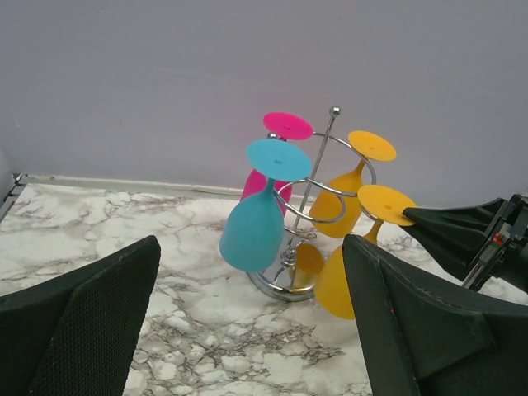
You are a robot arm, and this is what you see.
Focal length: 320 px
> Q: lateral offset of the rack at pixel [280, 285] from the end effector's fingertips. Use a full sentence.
Laterally, the rack at pixel [280, 285] lies away from the gripper tips by 31 millimetres to the right.
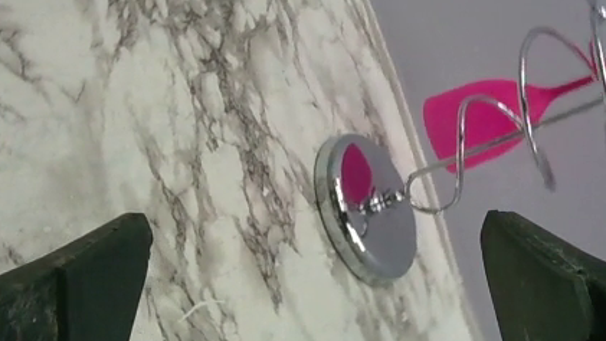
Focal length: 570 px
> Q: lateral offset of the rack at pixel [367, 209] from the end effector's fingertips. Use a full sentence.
Laterally, the rack at pixel [367, 209] lies away from the gripper tips by 34 millimetres to the right.
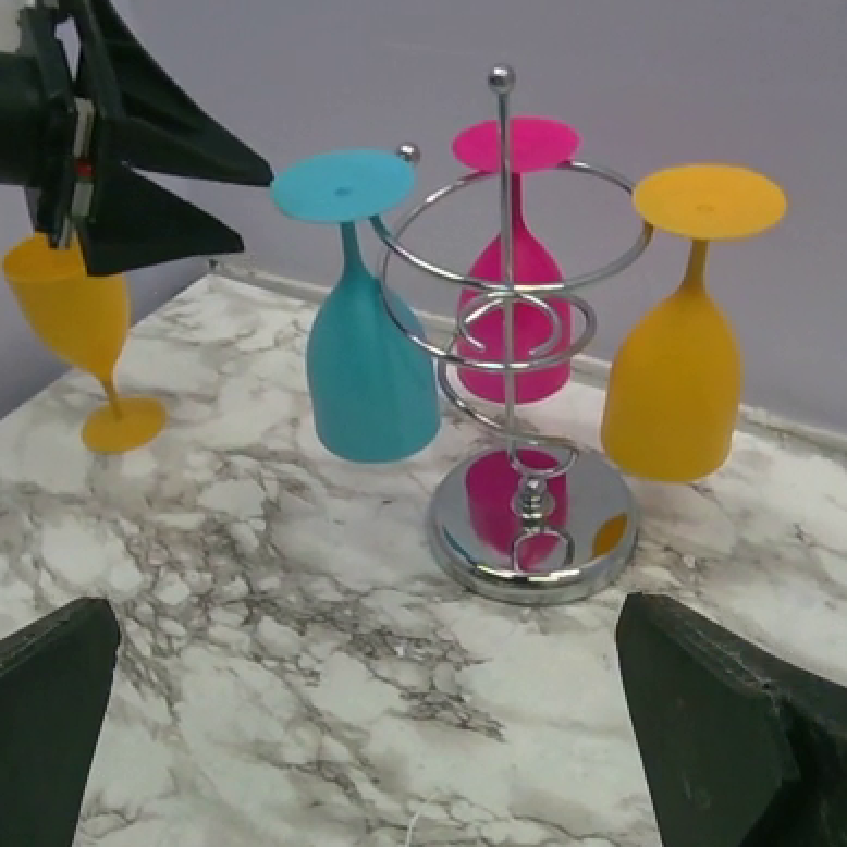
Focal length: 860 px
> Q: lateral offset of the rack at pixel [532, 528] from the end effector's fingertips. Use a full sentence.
Laterally, the rack at pixel [532, 528] lies away from the gripper tips by 98 millimetres to the right.
